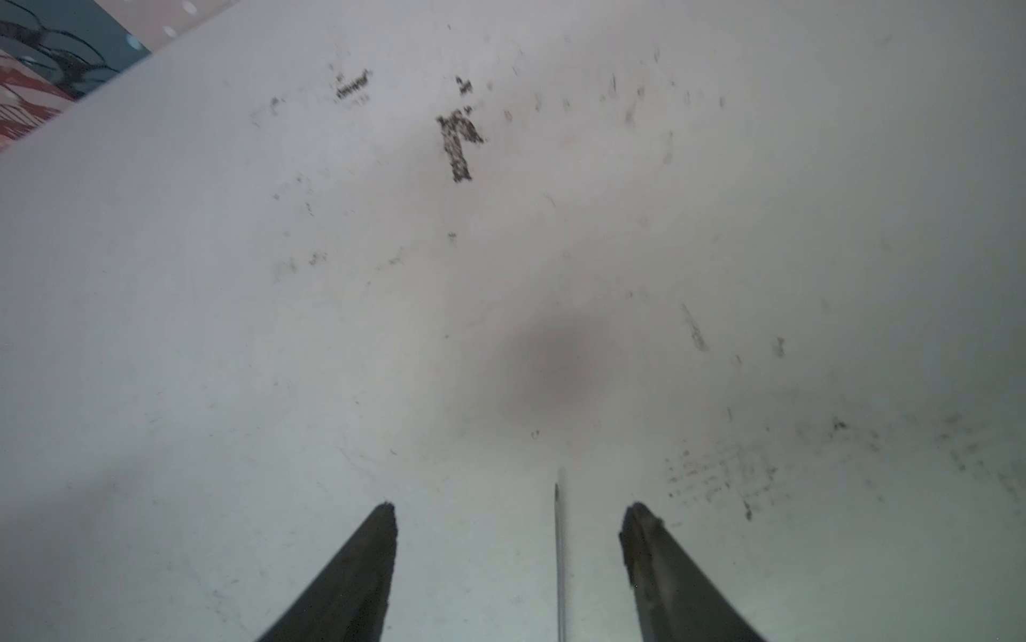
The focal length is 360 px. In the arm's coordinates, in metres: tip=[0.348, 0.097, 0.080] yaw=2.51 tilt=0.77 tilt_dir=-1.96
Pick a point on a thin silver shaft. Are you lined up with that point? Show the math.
Thin silver shaft: at (561, 558)
Going straight down, the gripper lands at: (543, 480)
Gap right in the picture ~ 0.006 m
Gap up in the picture ~ -0.029 m
Picture right, in the arm's axes = (cos(yaw), sin(yaw)) = (cos(2.51), sin(2.51)) = (-0.807, 0.590)
Picture up, in the arm's axes = (-sin(yaw), cos(yaw)) = (-0.590, -0.807)
Move = gap right * picture right + gap up * picture up = 0.006 * (-0.807, 0.590) + (-0.029) * (-0.590, -0.807) = (0.012, 0.027) m
Target = tip + move = (0.348, 0.097) + (0.012, 0.027) = (0.360, 0.124) m
Distance to move = sqrt(0.012**2 + 0.027**2) = 0.030 m
Lined up (within 0.02 m)? 0.030 >= 0.02, so no
